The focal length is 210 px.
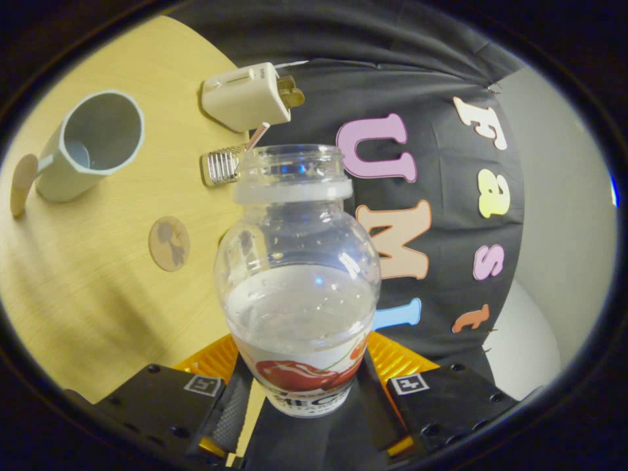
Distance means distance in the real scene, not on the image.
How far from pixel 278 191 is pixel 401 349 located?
0.113 m

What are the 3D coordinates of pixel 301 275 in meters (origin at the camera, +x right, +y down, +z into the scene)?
(-0.004, 0.015, 0.070)

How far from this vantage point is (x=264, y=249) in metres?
0.073

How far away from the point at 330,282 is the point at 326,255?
1.1cm

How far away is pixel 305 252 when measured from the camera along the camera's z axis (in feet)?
0.235

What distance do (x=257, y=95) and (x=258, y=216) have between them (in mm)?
406

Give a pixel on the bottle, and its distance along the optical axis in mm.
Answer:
(297, 275), 70 mm

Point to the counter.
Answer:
(82,281)

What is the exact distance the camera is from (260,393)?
406 mm

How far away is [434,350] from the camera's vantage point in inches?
35.09

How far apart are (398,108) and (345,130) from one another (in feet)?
0.880

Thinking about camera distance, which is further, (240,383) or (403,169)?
(403,169)

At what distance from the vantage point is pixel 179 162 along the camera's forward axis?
29.5cm

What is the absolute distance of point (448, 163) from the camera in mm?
714

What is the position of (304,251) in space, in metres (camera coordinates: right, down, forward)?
(-0.003, 0.006, 0.072)

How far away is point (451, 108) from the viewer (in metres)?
0.650

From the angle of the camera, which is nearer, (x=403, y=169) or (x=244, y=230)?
(x=244, y=230)

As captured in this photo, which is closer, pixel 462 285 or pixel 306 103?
pixel 306 103

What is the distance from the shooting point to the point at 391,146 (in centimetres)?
72.4
